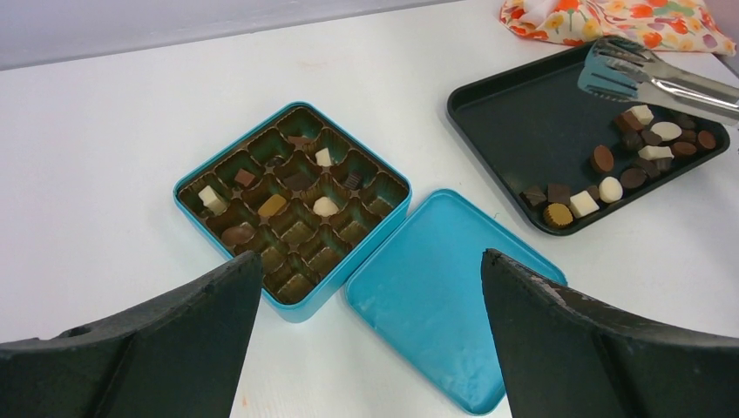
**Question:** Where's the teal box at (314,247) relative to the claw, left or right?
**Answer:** left

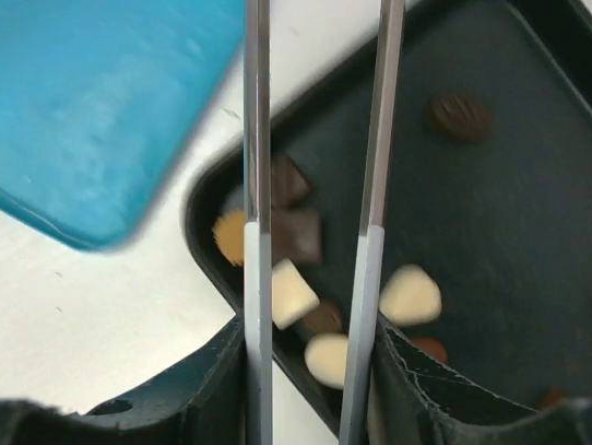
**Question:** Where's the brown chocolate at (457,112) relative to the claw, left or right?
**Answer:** right

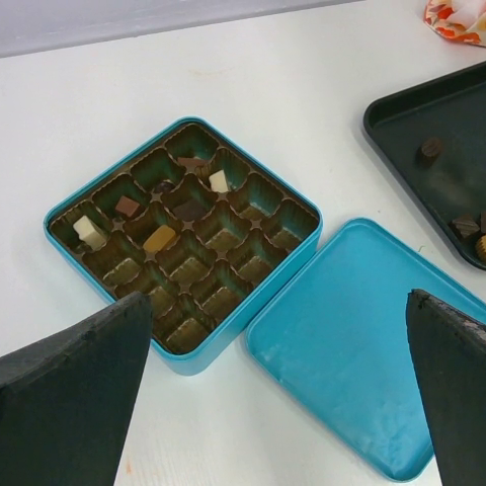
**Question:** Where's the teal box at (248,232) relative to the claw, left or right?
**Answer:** left

